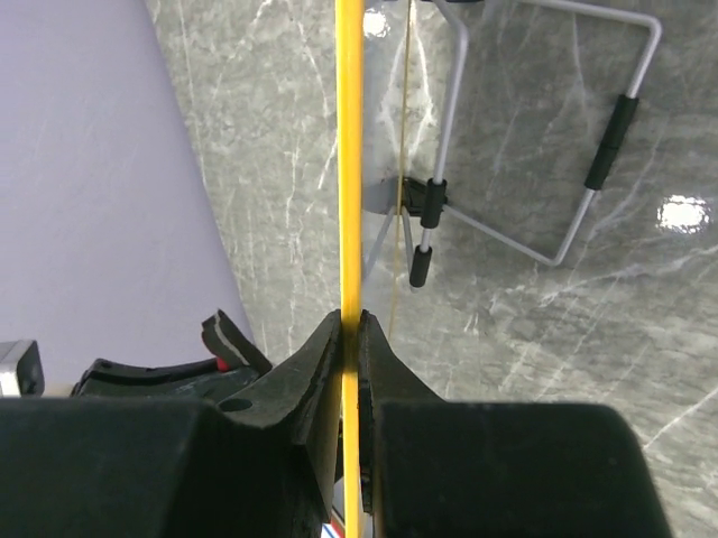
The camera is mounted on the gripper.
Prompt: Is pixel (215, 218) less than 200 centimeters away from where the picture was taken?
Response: yes

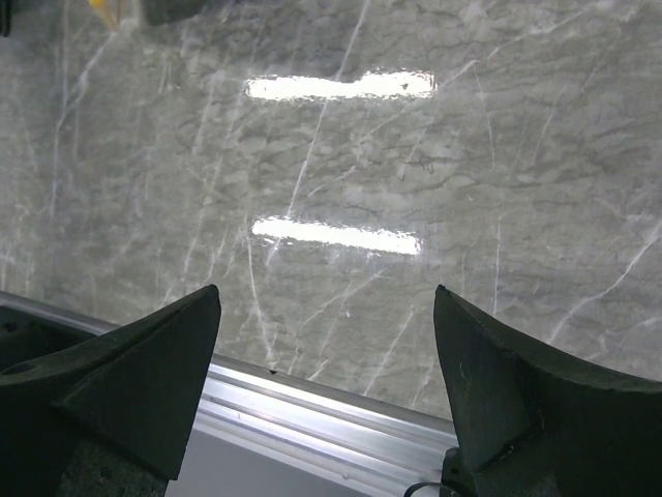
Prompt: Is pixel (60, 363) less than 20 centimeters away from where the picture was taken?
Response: yes

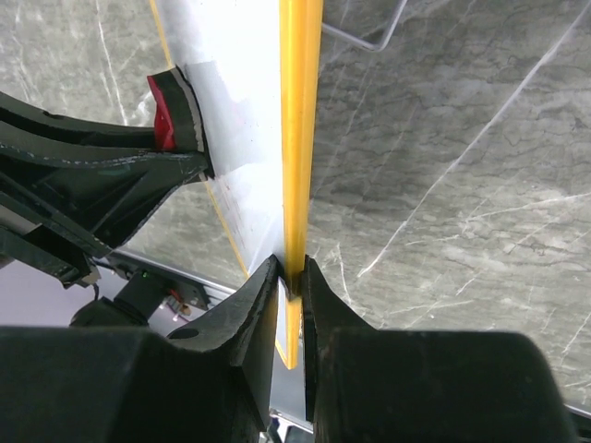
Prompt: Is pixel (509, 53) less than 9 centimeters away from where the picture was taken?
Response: no

